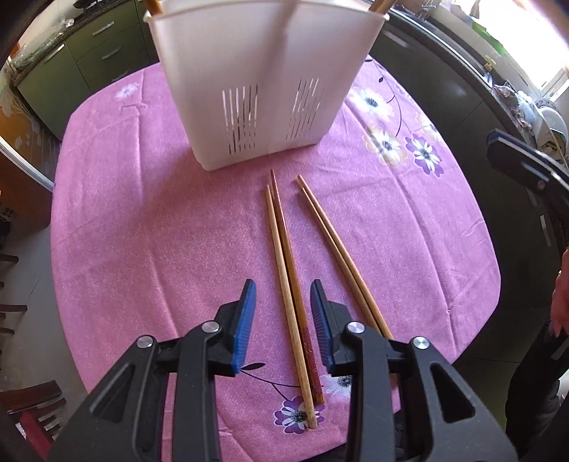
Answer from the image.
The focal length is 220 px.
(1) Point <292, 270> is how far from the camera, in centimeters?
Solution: In camera coordinates, point <292, 270> has a depth of 18.3 cm.
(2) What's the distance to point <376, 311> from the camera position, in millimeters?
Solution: The camera is separated from point <376, 311> by 180 mm.
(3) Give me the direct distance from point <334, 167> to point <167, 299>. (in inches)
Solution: Measured point to point, point <334, 167> and point <167, 299> are 8.1 in apart.
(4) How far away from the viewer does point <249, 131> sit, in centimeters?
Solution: From the lens, point <249, 131> is about 16.2 cm away.
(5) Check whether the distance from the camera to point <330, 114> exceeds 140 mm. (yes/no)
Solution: yes
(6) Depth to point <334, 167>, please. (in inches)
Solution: In camera coordinates, point <334, 167> has a depth of 8.6 in.
